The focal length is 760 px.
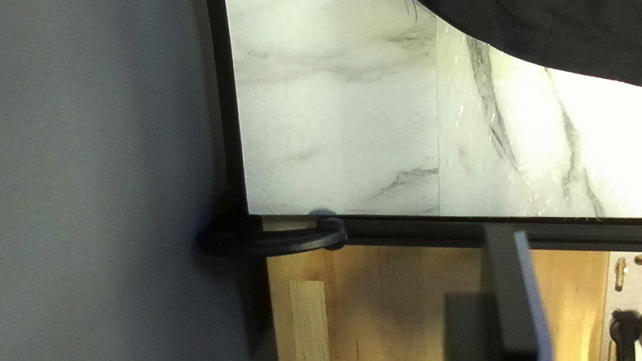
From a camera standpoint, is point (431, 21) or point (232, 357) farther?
point (232, 357)

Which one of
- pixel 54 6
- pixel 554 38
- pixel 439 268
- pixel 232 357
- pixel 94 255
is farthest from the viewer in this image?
pixel 232 357

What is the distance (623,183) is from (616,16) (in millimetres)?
124

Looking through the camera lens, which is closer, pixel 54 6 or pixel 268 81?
pixel 54 6

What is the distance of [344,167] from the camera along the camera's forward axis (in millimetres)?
618

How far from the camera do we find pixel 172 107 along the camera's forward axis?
0.578 metres

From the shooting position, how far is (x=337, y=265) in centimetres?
65.4

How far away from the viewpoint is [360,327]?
0.671 m

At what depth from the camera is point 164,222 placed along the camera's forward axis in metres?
0.570

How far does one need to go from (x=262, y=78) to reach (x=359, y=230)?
139 mm

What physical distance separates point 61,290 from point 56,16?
0.147 metres

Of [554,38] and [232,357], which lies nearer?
[554,38]

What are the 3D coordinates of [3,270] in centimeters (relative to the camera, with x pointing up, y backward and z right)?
(-4.5, -40.0, -15.4)

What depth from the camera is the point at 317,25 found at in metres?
0.588

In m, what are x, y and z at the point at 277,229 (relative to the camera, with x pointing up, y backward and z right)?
(-0.041, -0.650, -0.035)

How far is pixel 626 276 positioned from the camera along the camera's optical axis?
59.6cm

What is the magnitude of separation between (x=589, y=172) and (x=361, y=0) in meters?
0.211

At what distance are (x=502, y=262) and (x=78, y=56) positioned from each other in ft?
1.262

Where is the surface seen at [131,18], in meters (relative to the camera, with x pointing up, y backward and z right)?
(0.101, -0.526, -0.118)

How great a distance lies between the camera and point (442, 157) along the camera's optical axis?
598 millimetres

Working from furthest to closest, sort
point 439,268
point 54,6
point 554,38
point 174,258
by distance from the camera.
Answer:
point 439,268 > point 174,258 > point 554,38 > point 54,6

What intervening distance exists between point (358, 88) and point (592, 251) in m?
0.221

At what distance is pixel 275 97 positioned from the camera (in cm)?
61.2
